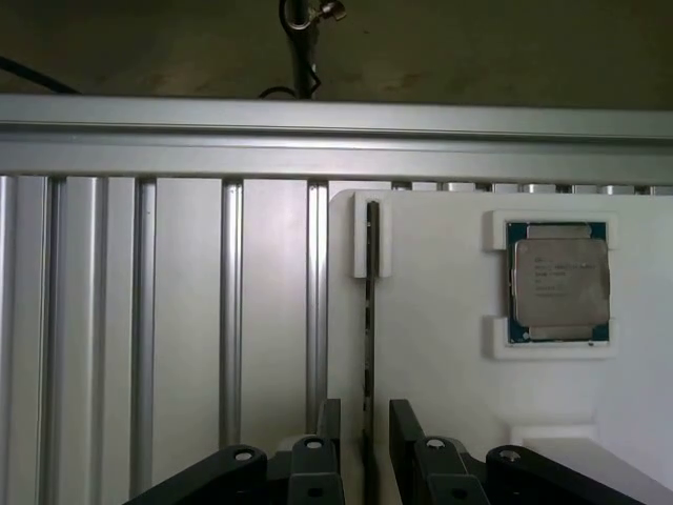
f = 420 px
Operator: Say how far the square silver CPU chip at (559, 282) is from the ribbed aluminium table at (158, 316). Give it in m.
Robot: ~0.175 meters
Operator: How far apart, point to point, are the ram at (369, 316) and the point at (277, 76) (m)?
Robot: ~1.011 meters
Operator: How far does the camera sit from the point at (277, 76) (m)?
Robot: ~1.050 meters
